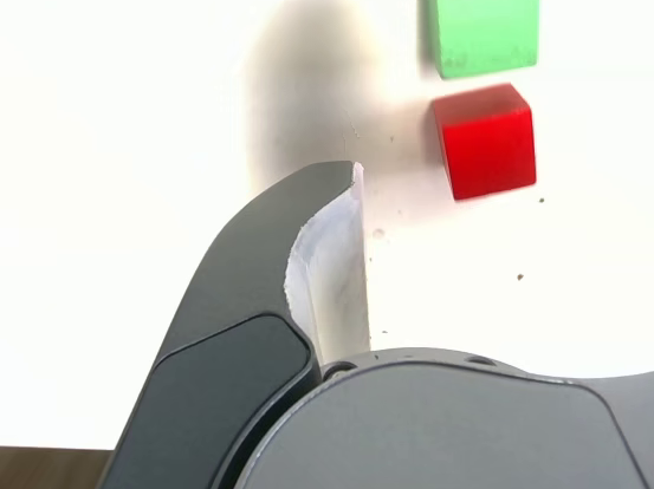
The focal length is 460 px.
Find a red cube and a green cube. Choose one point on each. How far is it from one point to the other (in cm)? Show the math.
Red cube: pixel (484, 123), depth ≈ 20.5 cm
Green cube: pixel (481, 8), depth ≈ 18.0 cm
Difference across the image ≈ 4.1 cm
Depth difference = 20.5 - 18.0 = 2.5 cm
Straight-line distance = √(difference across the image² + depth difference²) = √(4.1² + 2.5²) = 4.8 cm
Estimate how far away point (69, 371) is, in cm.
36.4
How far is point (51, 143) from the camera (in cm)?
26.0
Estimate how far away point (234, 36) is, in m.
0.23
